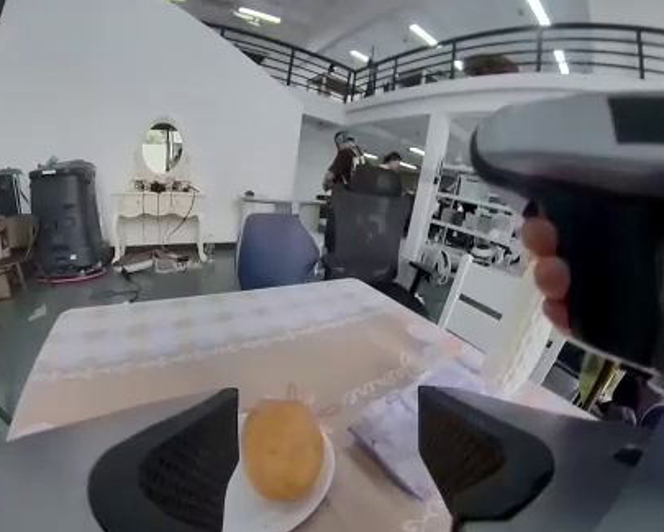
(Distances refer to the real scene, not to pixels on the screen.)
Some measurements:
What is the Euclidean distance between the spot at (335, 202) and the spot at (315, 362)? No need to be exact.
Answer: 117 centimetres
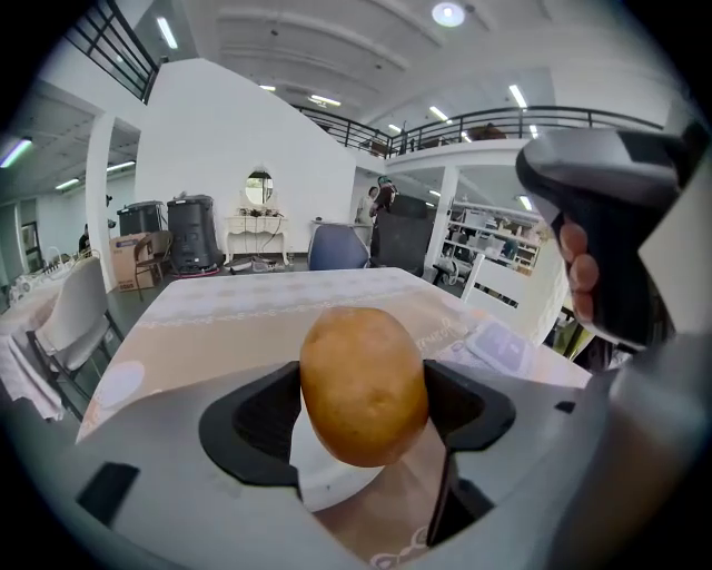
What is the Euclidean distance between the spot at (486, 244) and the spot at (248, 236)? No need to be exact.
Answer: 399 centimetres
